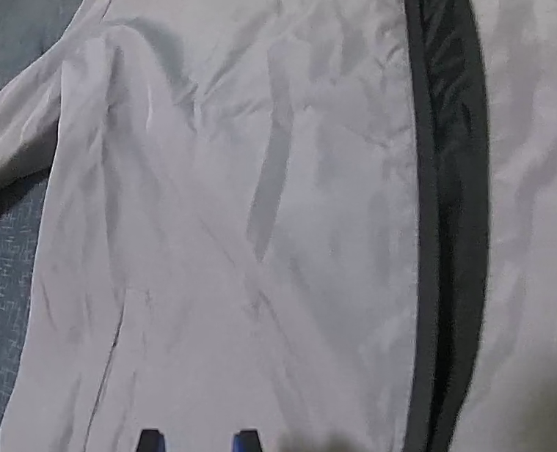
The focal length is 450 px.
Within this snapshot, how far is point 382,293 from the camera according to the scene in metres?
0.16

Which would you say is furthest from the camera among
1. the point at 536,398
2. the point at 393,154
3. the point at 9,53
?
the point at 9,53

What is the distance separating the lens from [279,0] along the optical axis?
231mm

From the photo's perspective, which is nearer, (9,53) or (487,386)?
(487,386)

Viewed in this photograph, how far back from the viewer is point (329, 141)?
0.19m

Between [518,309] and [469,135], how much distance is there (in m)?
0.07

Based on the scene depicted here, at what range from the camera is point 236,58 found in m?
0.23

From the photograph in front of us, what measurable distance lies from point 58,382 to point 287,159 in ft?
0.55

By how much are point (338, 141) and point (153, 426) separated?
0.15 metres

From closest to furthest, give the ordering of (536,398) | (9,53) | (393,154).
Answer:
(536,398) → (393,154) → (9,53)

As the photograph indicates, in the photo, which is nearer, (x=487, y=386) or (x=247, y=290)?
(x=487, y=386)

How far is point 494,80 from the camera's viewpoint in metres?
0.17

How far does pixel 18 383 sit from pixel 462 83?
10.94 inches

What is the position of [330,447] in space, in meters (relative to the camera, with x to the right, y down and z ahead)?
(0.020, 0.077, 0.147)

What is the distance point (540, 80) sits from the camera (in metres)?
0.16

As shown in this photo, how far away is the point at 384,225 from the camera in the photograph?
0.562 feet

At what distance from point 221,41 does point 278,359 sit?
6.53 inches

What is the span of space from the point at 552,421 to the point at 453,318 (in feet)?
0.17

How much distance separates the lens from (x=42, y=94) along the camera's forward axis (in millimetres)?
281

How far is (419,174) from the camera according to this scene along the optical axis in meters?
0.17

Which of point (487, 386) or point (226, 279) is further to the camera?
point (226, 279)

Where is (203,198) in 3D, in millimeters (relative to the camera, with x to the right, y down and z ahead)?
(-33, -13, 206)

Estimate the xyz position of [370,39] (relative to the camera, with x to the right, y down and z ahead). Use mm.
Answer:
(45, -90, 202)
